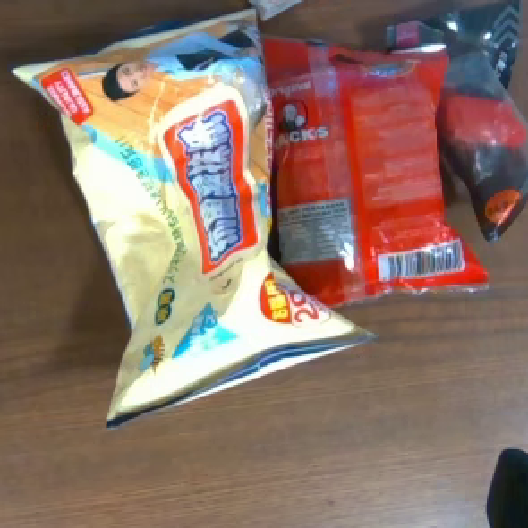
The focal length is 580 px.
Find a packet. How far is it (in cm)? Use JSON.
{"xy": [496, 154], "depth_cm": 32.9}
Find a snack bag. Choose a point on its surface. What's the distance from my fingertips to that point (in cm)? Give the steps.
Where the fingertips would meet: at (203, 486), depth ≈ 9.5 cm
Snack bag: at (161, 99), depth ≈ 28.4 cm
Ahead = object depth - fingertip depth = 28.4 - 9.5 = 18.9 cm
Right of the fingertips ≈ -2.2 cm
Down from the fingertips ≈ -12.3 cm
Straight-line distance = sqrt(ahead^2 + right^2 + down^2) = sqrt(18.9^2 + (-2.2)^2 + (-12.3)^2) = 22.7 cm
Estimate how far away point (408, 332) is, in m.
0.343
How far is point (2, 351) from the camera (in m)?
0.317
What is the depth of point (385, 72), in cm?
31.1
